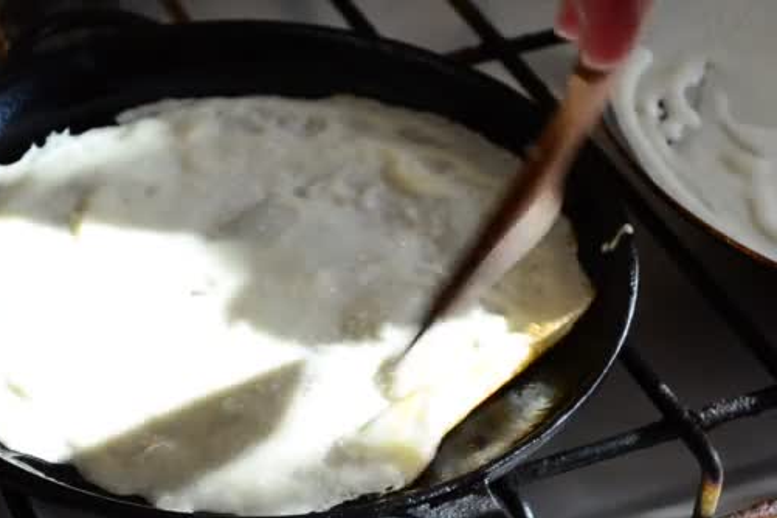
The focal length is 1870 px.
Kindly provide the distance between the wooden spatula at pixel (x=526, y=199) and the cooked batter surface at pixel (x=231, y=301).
~13.1 centimeters
